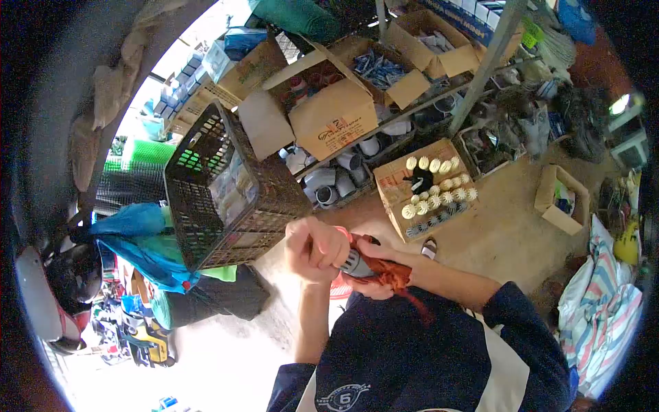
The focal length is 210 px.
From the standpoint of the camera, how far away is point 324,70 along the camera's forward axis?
53.1 cm

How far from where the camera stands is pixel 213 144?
683mm

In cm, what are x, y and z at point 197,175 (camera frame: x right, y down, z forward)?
(-56.6, -14.4, 73.7)

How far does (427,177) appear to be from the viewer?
1.025 m

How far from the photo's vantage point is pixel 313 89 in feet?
1.779

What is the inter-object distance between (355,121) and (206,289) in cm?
126.7

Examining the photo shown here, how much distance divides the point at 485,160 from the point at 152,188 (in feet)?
7.037

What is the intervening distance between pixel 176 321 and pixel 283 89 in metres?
1.412

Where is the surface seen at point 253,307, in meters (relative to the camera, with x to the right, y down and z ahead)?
(-0.671, 0.818, 1.547)

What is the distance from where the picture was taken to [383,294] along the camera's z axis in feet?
0.969

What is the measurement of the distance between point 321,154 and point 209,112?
0.407 meters

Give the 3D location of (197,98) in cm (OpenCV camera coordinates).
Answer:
(-54.8, -44.8, 63.1)

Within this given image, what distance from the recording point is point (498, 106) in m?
0.887

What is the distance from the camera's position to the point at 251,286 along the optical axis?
4.717 feet

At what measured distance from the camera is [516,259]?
1.212 meters

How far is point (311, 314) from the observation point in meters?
0.306
